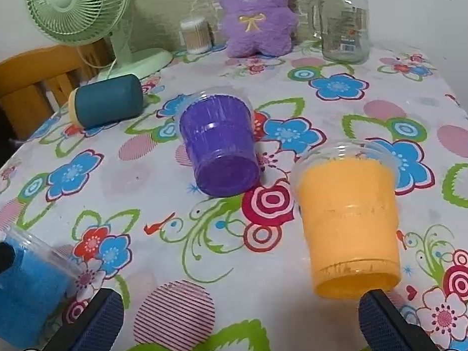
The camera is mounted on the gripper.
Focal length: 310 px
Prompt: To stretch a string straight from the camera to one object, which needs the longer string, the orange cup at (x=344, y=184) or the purple cup at (x=216, y=129)?
Response: The purple cup.

Prompt: In a list sorted by increasing x-coordinate, would an object exactly at the image centre come after or before the blue cup at (x=21, y=297)?
Response: After.

Prompt: Should the photographer's focus distance for the purple cup at (x=216, y=129) be set farther or nearer compared with that for the teal canister at (x=110, y=100)?
Response: Nearer.

Prompt: Does the purple plush toy at (x=261, y=21) miss out on being the more distant of it and the orange cup at (x=344, y=184) from the lens?
Response: No.

Prompt: Moving a pointer leftward across the image, is the orange cup at (x=344, y=184) reached after the purple cup at (x=216, y=129)?
Response: No.

Prompt: If this photo were rotated 180 degrees, which side of the purple plush toy at (x=261, y=21) would the blue cup at (x=21, y=297) be on: right or left?
Response: Right.

